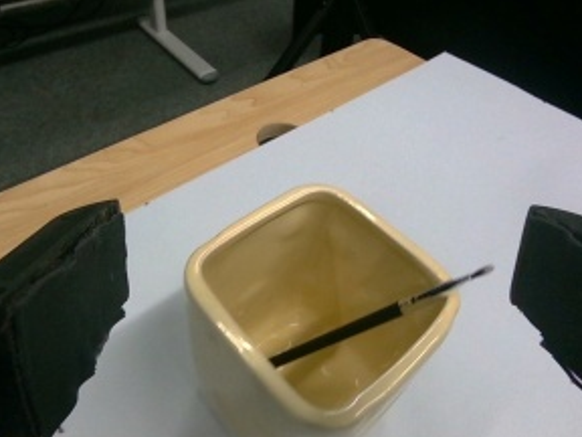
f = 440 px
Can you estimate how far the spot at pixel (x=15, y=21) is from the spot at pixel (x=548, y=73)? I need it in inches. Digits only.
72.6

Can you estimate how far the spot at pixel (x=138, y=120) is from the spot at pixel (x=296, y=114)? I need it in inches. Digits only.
41.3

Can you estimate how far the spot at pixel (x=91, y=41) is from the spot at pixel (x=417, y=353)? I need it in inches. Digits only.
71.8

